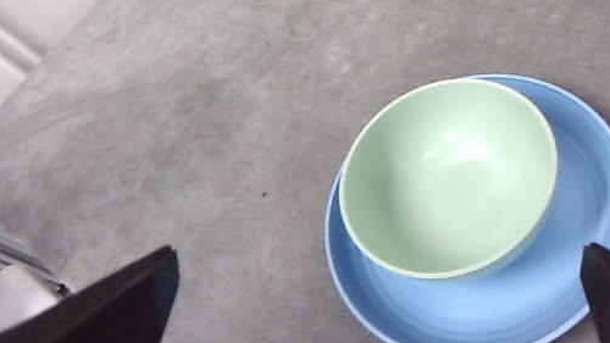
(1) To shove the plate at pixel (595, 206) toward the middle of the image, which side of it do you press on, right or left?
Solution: right
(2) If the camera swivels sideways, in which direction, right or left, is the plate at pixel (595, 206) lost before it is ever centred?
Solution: left
